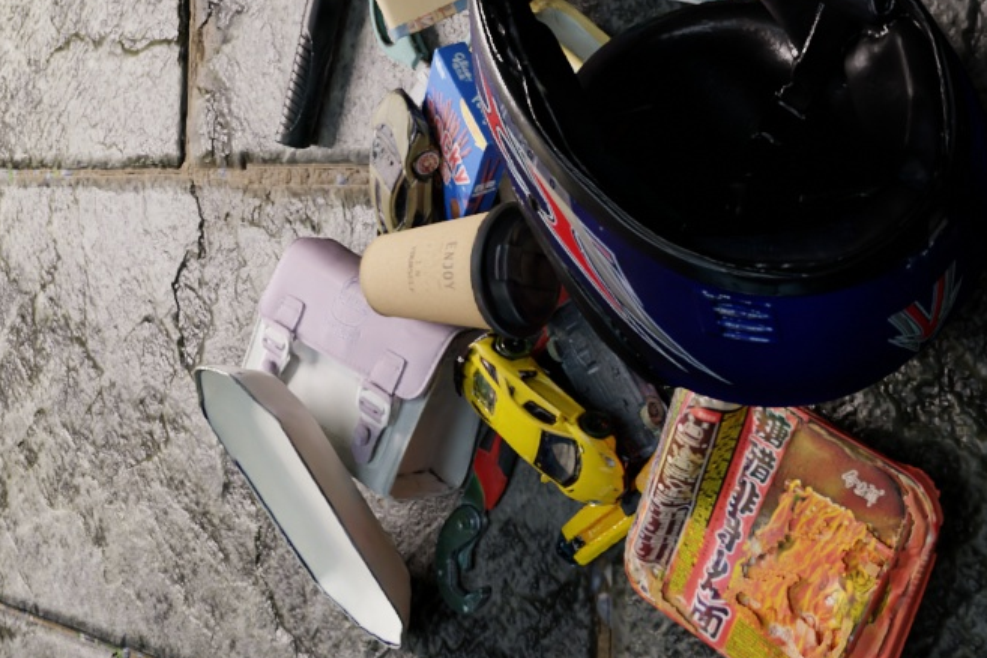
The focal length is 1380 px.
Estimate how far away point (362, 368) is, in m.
1.02
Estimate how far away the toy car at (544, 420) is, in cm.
95.2
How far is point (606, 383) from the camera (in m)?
0.93
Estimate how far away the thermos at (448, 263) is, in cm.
95.9
